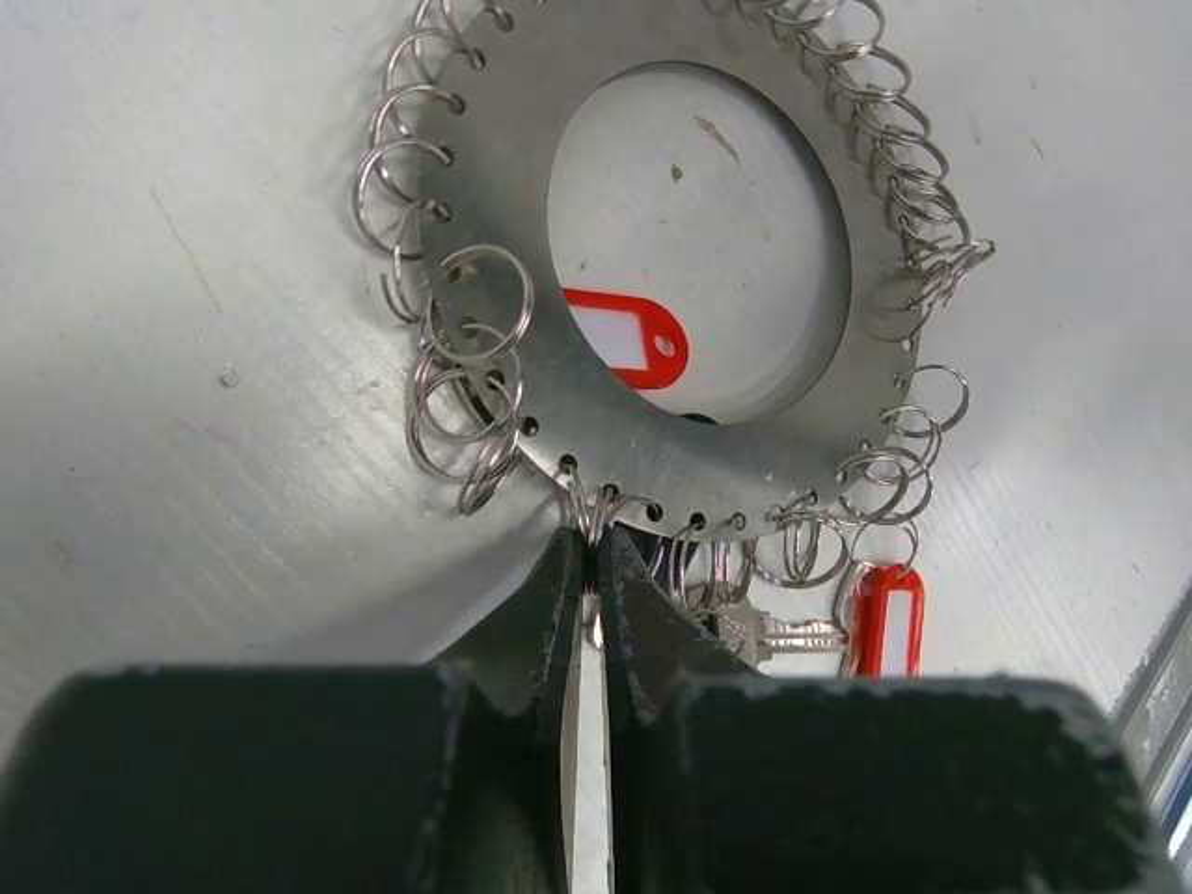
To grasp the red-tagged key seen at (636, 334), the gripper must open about 2.7 centimeters.
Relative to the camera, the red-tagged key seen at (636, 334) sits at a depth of 16.6 centimeters.
